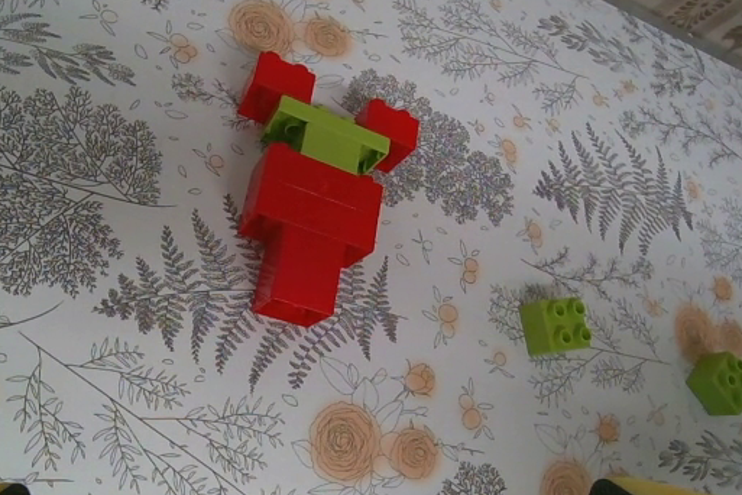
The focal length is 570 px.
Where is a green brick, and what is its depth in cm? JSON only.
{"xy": [551, 322], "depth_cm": 33.2}
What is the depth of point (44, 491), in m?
0.234
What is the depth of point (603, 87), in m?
0.433
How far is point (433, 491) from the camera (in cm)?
29.9
